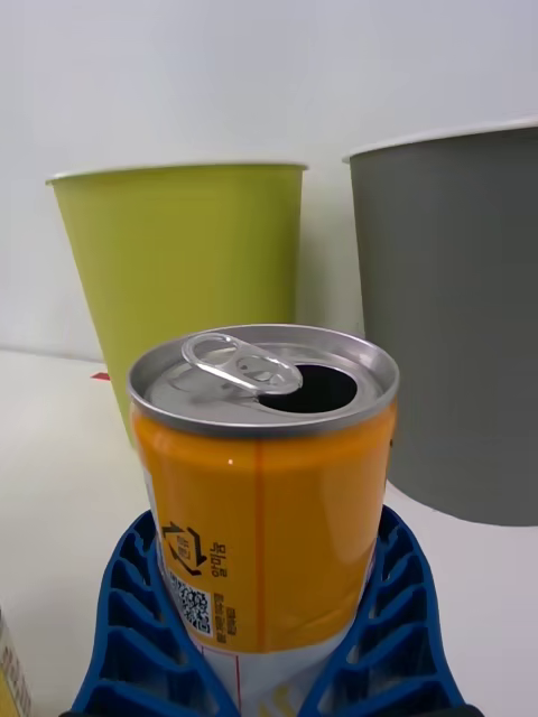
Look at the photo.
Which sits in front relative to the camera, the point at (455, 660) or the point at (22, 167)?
the point at (455, 660)
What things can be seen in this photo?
There is an orange drink can, a blue gripper, a yellow-green container, a dark gray container, and part of a yellow item at the lower left edge.
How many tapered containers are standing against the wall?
There are two tapered containers.
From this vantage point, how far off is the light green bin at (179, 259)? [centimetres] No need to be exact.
29 cm
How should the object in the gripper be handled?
Keep it upright and grip it gently, because it is open and could spill or dent.
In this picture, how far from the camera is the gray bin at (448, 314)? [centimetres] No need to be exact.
24 cm
